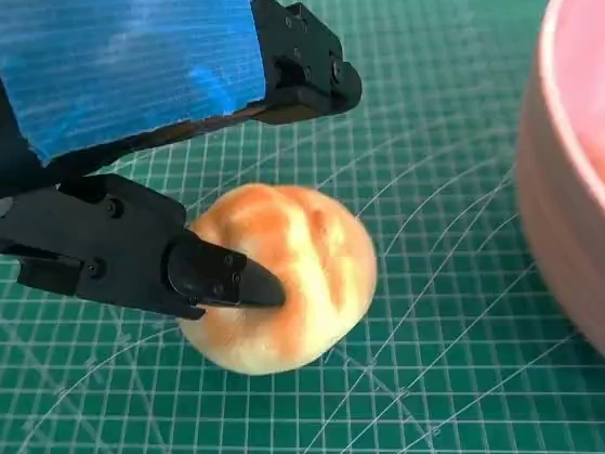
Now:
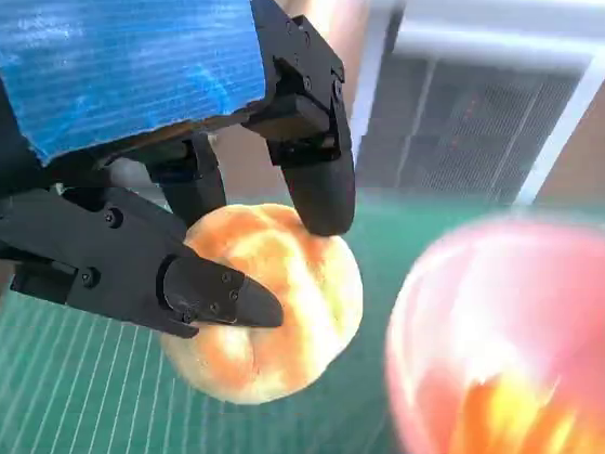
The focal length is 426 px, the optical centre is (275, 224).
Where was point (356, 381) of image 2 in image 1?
[450, 178]
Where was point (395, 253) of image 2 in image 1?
[505, 27]
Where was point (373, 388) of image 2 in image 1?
[471, 185]
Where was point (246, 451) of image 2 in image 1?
hidden
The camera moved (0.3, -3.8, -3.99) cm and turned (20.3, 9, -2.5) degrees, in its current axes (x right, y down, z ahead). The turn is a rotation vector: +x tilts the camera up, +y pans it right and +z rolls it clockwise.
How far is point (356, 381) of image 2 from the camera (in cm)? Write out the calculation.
Same point in image 1: (450, 178)
Lens distortion: small
With the camera's turn undone = (450, 178) rotated by (-20.3, -9, 2.5) degrees = (378, 336)
Shift in y = 336 - 381 = -45 px
Pixels from centre = 336 - 224 = 112 px
Depth = (focal length * move down - pixels from centre * move ahead) / shift = (426 * (-3.8) - 112 * (-3.99)) / (-45) = (-1618.8 - (-446.88)) / (-45) = -1171.92 / (-45) = 26.0 cm
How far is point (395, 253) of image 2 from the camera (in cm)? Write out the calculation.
Same point in image 1: (505, 27)
Lens distortion: small
With the camera's turn undone = (505, 27) rotated by (-20.3, -9, 2.5) degrees = (414, 204)
Shift in y = 204 - 253 = -49 px
Pixels from centre = 204 - 224 = -20 px
Depth = (focal length * move down - pixels from centre * move ahead) / shift = (426 * (-3.8) - (-20) * (-3.99)) / (-49) = (-1618.8 - 79.8) / (-49) = -1698.6 / (-49) = 34.7 cm
